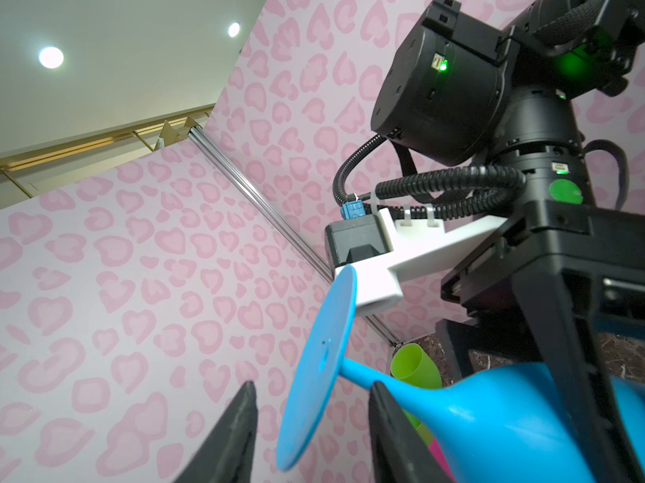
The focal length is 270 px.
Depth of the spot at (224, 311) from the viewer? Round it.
About 65 centimetres

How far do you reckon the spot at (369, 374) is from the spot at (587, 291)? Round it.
About 8 centimetres

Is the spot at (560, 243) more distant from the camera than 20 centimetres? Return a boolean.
False

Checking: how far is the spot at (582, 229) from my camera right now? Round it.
About 10 centimetres

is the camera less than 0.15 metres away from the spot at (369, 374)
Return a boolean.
True

